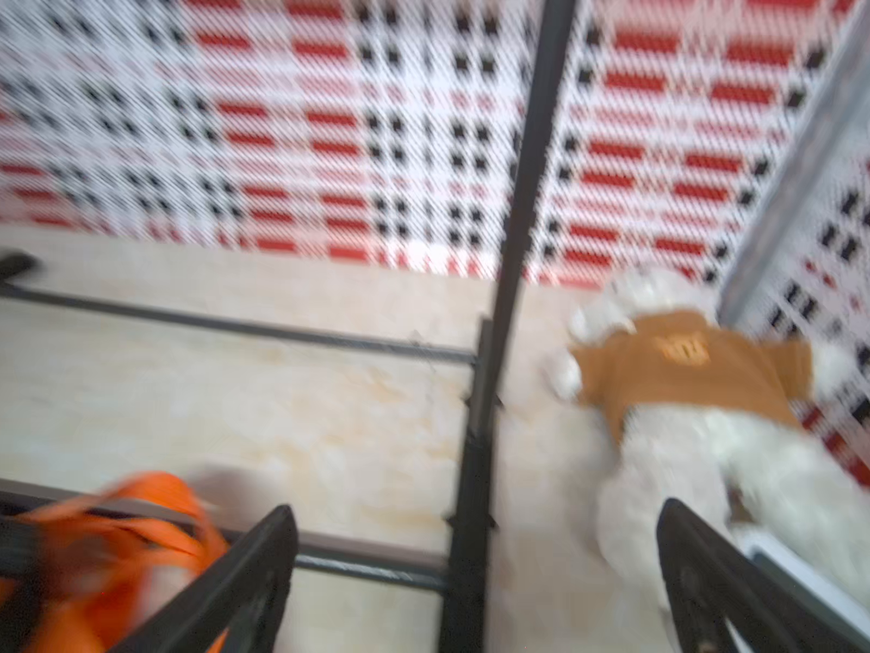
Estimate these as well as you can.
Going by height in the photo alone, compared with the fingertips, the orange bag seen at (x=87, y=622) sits lower.
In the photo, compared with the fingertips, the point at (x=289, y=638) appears lower.
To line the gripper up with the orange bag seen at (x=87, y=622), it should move 191mm left and 118mm down.
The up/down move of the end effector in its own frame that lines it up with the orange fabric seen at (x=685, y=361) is 61mm down.
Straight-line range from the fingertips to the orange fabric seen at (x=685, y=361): 245mm.
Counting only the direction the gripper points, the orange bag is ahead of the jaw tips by 36mm.
